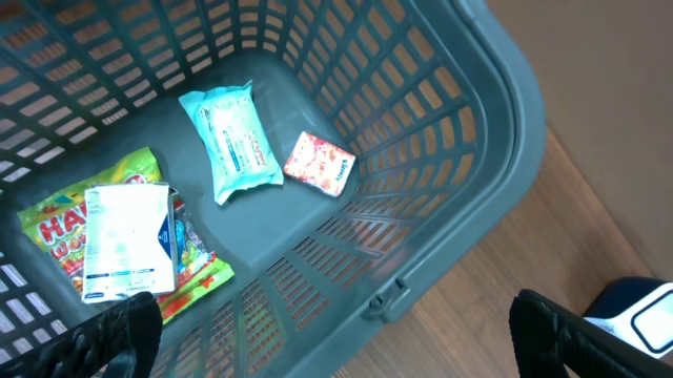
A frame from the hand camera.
Input: how far the wipes pack at pixel <221, 110> from gripper fingers
Measure in cm.
Output: 33.4 cm.
